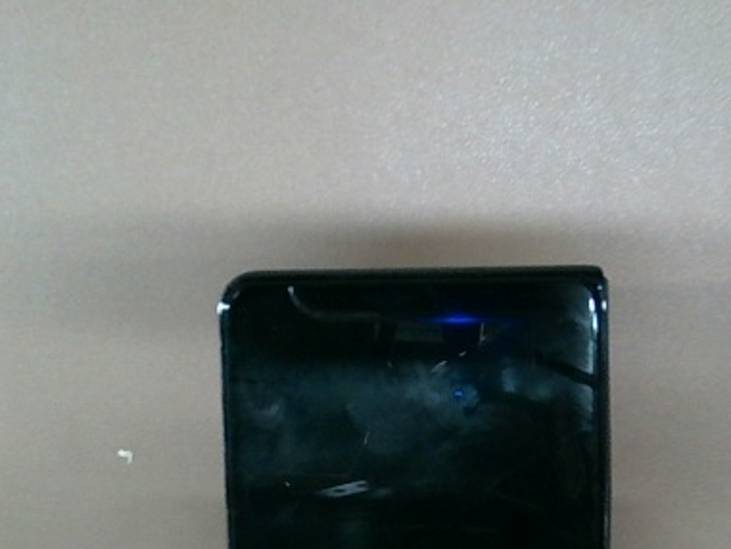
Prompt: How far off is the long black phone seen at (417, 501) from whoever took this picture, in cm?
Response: Roughly 12.8 centimetres from the viewpoint.

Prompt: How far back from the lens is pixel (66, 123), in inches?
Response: 8.1 inches from the camera.

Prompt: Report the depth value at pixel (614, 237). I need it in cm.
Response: 18.3 centimetres.

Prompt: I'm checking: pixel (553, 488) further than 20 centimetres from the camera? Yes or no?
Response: no

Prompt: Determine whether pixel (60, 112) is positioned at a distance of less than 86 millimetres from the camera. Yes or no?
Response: no

